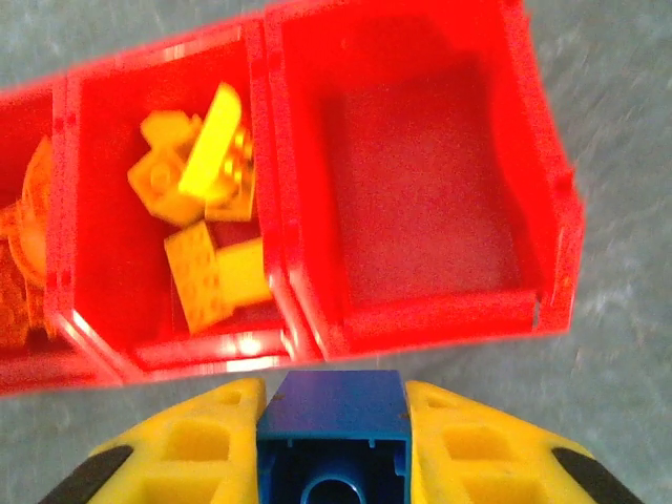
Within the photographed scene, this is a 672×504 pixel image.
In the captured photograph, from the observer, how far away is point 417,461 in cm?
6.5

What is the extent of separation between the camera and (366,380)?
0.304 feet

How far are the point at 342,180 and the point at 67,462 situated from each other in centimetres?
26.4

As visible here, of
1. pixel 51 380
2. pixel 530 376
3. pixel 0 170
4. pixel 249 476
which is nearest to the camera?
pixel 249 476

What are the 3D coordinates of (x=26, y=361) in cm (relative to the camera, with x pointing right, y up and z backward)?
(-18.8, -6.8, -24.4)

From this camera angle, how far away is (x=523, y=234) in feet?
0.678

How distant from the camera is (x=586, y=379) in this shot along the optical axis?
0.212m

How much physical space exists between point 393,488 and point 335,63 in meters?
0.227

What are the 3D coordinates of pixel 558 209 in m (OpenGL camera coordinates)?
(0.084, 0.015, -0.158)

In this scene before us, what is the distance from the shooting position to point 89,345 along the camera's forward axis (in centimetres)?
21.8

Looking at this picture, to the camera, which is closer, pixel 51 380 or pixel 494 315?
pixel 494 315

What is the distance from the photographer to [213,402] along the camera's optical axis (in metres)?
0.079

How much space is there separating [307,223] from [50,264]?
13.6cm

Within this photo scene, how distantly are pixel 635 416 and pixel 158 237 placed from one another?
29.4 cm

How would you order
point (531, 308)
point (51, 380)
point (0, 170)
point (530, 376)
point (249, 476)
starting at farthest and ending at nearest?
1. point (0, 170)
2. point (51, 380)
3. point (530, 376)
4. point (531, 308)
5. point (249, 476)

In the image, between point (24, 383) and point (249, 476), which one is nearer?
point (249, 476)

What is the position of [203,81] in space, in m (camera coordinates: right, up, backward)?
(-0.081, 0.098, -0.240)

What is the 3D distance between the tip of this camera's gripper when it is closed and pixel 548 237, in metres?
0.123

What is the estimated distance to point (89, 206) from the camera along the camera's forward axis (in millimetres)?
222

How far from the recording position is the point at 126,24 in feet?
1.112

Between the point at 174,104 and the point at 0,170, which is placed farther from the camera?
the point at 0,170

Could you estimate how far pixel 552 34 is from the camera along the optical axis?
0.826 feet

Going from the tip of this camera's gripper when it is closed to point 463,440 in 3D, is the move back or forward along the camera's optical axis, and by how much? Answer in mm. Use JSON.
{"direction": "back", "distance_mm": 23}

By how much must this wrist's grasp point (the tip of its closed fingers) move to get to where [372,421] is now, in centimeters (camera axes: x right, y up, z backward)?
(0.5, 0.4, 2.0)

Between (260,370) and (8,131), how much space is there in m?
0.224

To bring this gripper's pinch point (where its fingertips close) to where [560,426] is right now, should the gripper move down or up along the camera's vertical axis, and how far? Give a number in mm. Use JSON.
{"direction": "down", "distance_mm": 57}

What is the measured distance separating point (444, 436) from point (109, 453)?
53 mm
